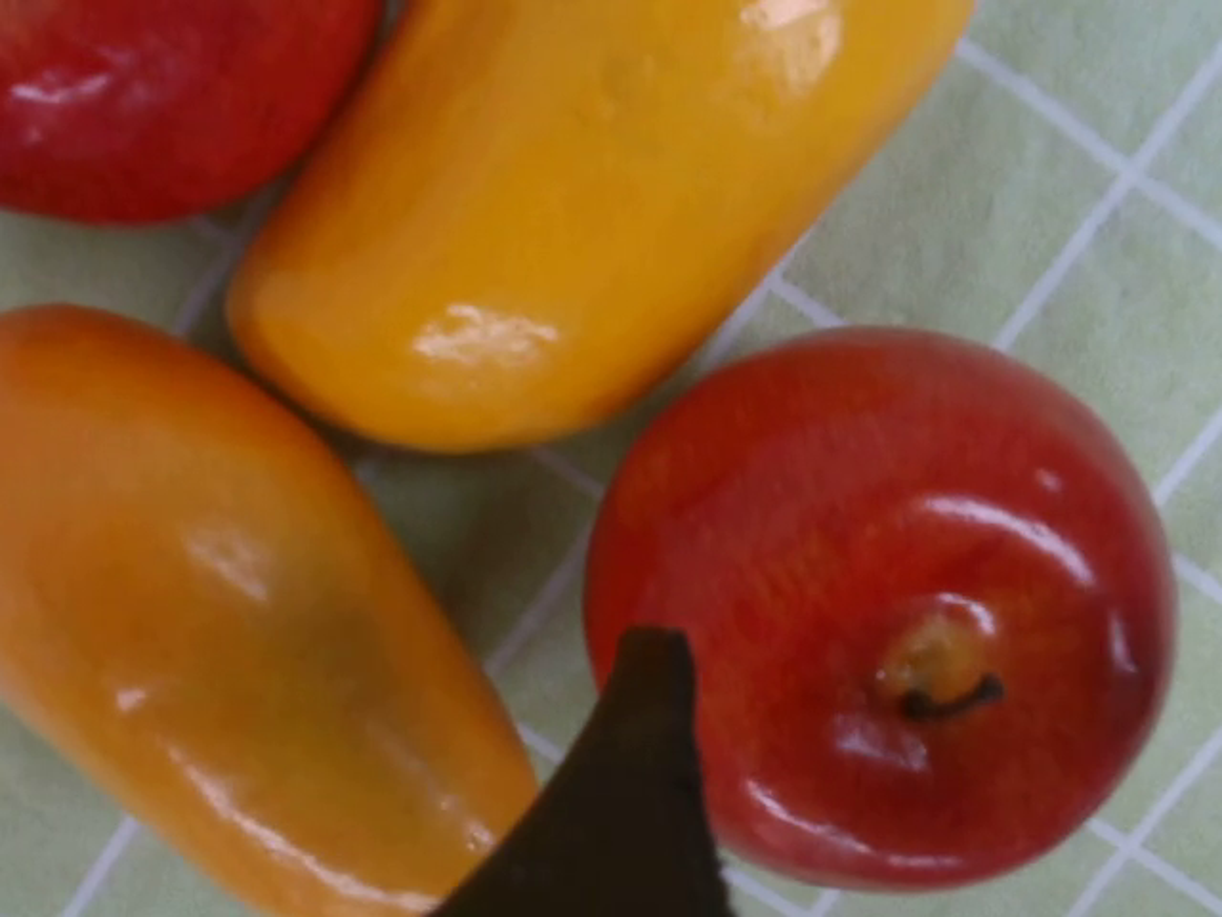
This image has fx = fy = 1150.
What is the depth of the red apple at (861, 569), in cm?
15.0
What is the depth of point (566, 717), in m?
0.217
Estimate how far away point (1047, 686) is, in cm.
14.4
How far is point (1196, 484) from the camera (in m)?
0.198
